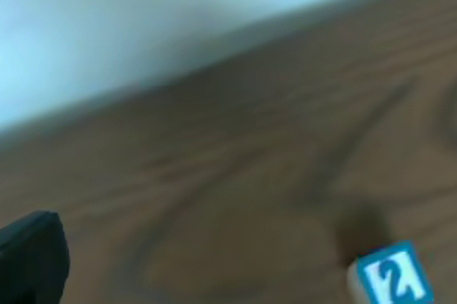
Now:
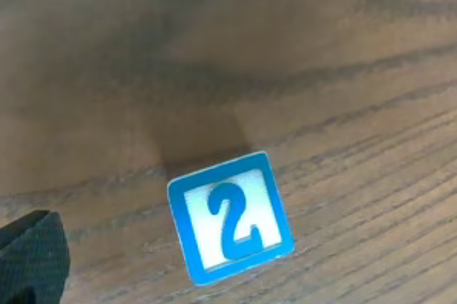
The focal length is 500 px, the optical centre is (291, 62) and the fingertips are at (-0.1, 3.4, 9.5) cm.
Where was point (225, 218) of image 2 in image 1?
[390, 281]
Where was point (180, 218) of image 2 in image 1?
[363, 283]
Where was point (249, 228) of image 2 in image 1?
[405, 286]
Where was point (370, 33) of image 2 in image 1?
[455, 164]
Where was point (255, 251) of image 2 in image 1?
[410, 301]
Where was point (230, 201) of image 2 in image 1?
[392, 271]
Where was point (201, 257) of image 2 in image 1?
out of view
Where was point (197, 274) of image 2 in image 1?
out of view
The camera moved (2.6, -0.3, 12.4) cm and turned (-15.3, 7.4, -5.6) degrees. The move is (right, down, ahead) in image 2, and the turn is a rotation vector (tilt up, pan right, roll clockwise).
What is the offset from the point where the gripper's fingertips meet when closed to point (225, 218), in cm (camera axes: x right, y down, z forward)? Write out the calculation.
Match in image 1: (390, 281)
Lens distortion: small
Without the rotation = (390, 281) rotated by (15.3, -7.4, 5.6) degrees = (305, 138)
Parallax in x = 305 − 225 = 80 px
Pixels from centre = 305 − 291 = 14 px
Depth = (focal length × move right − pixels from centre × move ahead) ÷ parallax = (500 × 2.6 − 14 × 12.4) ÷ 80 = (1300 − 173.6) ÷ 80 = 1126.4 ÷ 80 = 14.1 cm
Right of the camera = (x − centre x) × depth ÷ focal length = (225 − 291) × 14.1 ÷ 500 = -1.9 cm
Down from the camera = (y − centre y) × depth ÷ focal length = (218 − 62) × 14.1 ÷ 500 = 4.4 cm
From the fingertips = (right, down, depth) − fingertips = (-1.9, 4.4, 14.1) − (-0.1, 3.4, 9.5) = (-1.8, 1.0, 4.6) cm
Between the fingers? no
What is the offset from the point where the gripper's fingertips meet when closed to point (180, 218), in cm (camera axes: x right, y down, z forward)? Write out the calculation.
Match in image 1: (363, 283)
Lens distortion: small
Without the rotation = (363, 283) rotated by (15.3, -7.4, 5.6) degrees = (281, 138)
Parallax in x = 281 − 180 = 101 px
Pixels from centre = 281 − 291 = -10 px
Depth = (focal length × move right − pixels from centre × move ahead) ÷ parallax = (500 × 2.6 − (-10) × 12.4) ÷ 101 = (1300 − (-124)) ÷ 101 = 1424 ÷ 101 = 14.1 cm
Right of the camera = (x − centre x) × depth ÷ focal length = (180 − 291) × 14.1 ÷ 500 = -3.1 cm
Down from the camera = (y − centre y) × depth ÷ focal length = (218 − 62) × 14.1 ÷ 500 = 4.4 cm
From the fingertips = (right, down, depth) − fingertips = (-3.1, 4.4, 14.1) − (-0.1, 3.4, 9.5) = (-3.0, 1.0, 4.6) cm
Between the fingers? no
